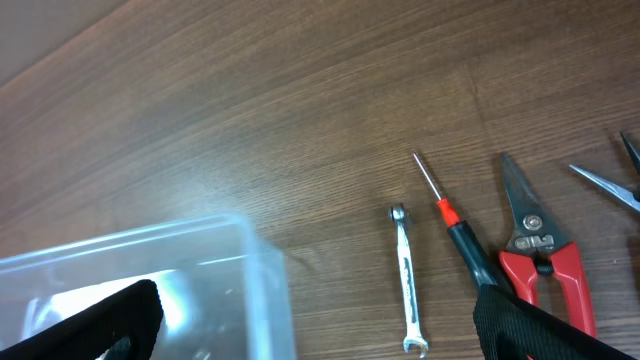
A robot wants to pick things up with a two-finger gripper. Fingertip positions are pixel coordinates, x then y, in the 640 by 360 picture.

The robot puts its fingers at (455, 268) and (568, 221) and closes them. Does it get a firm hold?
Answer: Yes

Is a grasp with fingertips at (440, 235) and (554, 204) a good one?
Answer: Yes

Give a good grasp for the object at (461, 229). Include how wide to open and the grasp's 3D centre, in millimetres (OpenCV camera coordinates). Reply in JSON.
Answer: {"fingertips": [[456, 272], [567, 221]], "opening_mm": 90, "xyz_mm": [152, 55, 255]}

